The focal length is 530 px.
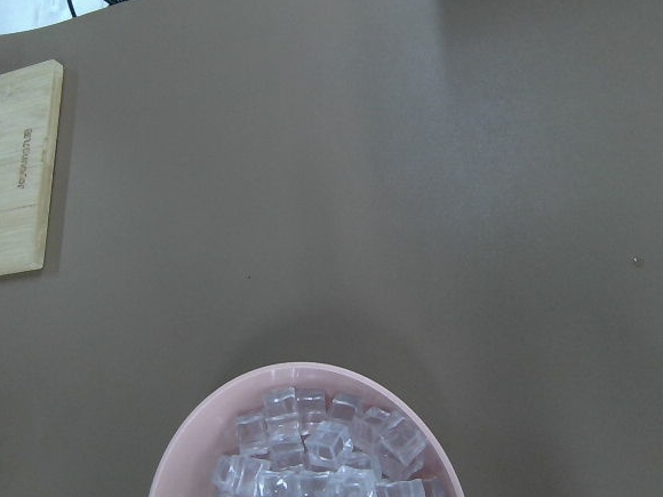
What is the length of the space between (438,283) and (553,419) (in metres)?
0.125

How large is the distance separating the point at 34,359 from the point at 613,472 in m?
0.499

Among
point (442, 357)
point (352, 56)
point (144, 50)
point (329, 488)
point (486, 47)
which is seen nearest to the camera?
point (329, 488)

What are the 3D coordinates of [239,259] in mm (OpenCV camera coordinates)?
(-82, 10, 471)

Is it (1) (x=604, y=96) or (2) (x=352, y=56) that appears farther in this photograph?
(2) (x=352, y=56)

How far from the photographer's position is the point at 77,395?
1.584 feet

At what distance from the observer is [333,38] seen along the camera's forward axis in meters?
0.506

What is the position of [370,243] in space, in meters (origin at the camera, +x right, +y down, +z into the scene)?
(0.033, -0.004, 0.438)

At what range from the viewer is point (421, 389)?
394mm

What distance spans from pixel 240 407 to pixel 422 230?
0.195 metres

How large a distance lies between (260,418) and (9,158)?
0.421 m

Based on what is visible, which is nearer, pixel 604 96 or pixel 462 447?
pixel 462 447

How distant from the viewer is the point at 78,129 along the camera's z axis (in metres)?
0.573

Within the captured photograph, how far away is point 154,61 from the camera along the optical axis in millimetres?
567

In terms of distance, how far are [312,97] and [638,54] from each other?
272mm

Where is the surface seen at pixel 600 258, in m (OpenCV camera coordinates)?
(0.195, 0.007, 0.382)

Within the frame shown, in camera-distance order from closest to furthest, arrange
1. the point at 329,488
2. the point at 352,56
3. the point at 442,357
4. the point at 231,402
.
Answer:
the point at 329,488 < the point at 231,402 < the point at 442,357 < the point at 352,56

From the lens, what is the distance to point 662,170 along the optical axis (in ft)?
1.265

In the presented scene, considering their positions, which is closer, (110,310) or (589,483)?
(589,483)

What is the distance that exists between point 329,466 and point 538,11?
1.317 feet

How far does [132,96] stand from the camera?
1.847 ft

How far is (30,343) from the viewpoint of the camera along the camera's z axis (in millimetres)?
515

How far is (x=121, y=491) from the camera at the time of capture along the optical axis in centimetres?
44.4
